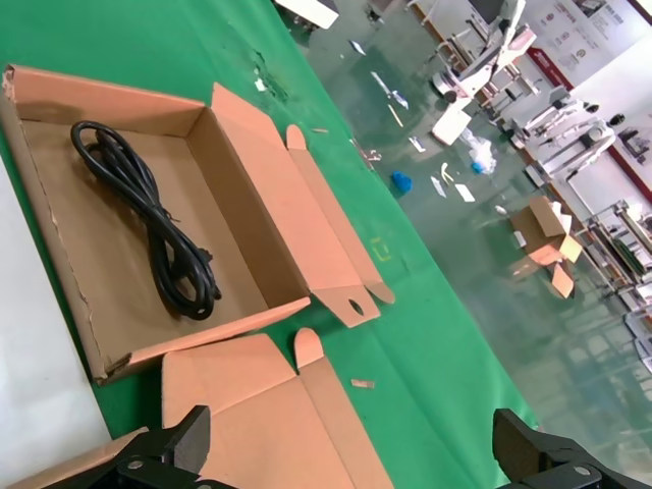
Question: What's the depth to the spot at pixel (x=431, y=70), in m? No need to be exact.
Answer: That's 5.66 meters.

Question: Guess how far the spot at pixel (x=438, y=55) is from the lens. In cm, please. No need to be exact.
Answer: Roughly 658 centimeters from the viewpoint.

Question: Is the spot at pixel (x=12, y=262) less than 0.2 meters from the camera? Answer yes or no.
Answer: No.

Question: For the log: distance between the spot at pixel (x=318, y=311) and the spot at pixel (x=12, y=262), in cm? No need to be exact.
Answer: approx 28 centimeters

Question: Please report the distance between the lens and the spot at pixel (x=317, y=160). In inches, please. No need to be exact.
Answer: The depth is 25 inches.

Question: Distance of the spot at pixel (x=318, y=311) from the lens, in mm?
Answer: Depth: 452 millimeters.

